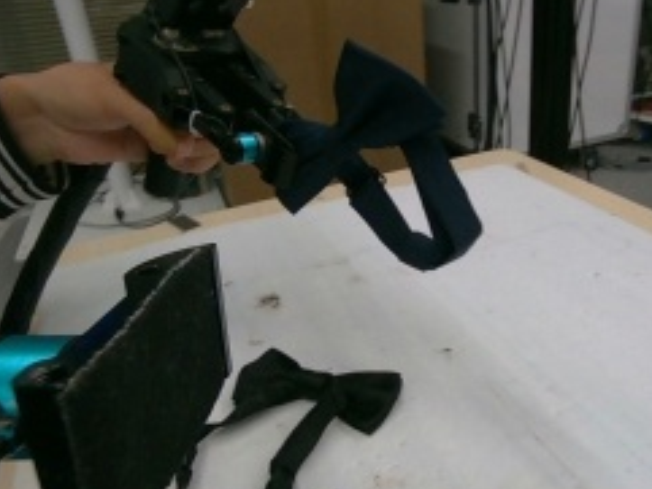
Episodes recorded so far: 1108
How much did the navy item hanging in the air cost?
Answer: The photo can't tell me its price.
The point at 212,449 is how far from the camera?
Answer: 34.2 cm
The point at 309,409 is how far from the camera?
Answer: 35.9 cm
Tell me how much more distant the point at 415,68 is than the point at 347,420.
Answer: 173.4 cm
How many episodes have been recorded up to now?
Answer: So far, 1108 episodes have been recorded.
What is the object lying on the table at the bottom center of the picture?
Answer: A black bow tie
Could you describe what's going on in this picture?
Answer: A hand is holding a black mechanical device, with a dark navy bow tie hanging at its tip above a white tabletop with a light wooden edge. A black bow tie lies on the table below, next to a dark, flat-sided gripper part with a bright blue piece at the left edge. Cables, a brown panel and other room clutter are visible in the background.
